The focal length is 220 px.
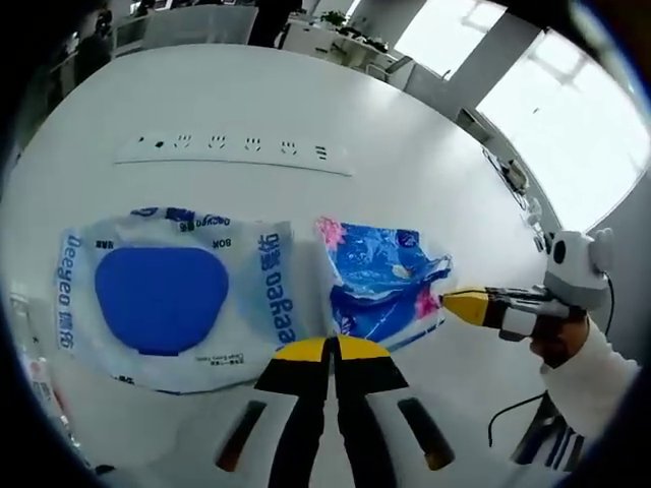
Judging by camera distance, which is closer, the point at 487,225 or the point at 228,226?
the point at 228,226

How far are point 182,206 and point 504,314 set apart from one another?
288 millimetres

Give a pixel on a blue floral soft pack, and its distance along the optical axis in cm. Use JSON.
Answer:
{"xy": [381, 279], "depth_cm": 15.2}

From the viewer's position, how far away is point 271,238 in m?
0.153

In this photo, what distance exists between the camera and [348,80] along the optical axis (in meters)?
0.468

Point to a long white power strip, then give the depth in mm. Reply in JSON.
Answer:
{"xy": [234, 153], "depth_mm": 196}

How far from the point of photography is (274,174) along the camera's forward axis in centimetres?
20.3

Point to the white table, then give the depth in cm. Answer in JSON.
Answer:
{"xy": [407, 153], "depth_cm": 35.3}

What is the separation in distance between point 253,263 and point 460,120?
7.186 ft

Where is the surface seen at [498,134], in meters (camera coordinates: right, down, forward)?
(1.732, -1.111, 1.512)

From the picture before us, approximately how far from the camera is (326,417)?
116 millimetres

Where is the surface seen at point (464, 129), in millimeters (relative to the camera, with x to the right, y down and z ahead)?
(1225, -1038, 1512)

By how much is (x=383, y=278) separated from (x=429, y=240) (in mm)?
136

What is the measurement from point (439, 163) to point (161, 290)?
502 mm

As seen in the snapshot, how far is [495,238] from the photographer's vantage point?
372 mm

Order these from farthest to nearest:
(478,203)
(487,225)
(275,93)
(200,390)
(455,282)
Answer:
(478,203) → (487,225) → (275,93) → (455,282) → (200,390)

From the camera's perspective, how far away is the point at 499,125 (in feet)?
4.950

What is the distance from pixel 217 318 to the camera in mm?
118

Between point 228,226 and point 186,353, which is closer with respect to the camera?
point 186,353

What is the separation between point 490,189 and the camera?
53.4cm
